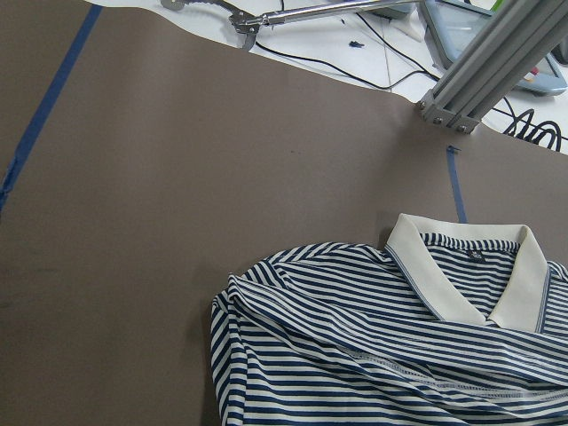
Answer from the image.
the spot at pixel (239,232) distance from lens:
13 inches.
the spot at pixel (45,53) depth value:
14 inches.
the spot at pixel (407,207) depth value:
16 inches.
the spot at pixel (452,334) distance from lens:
13 inches.
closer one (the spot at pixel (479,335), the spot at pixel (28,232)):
The spot at pixel (28,232).
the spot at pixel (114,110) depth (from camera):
14 inches.
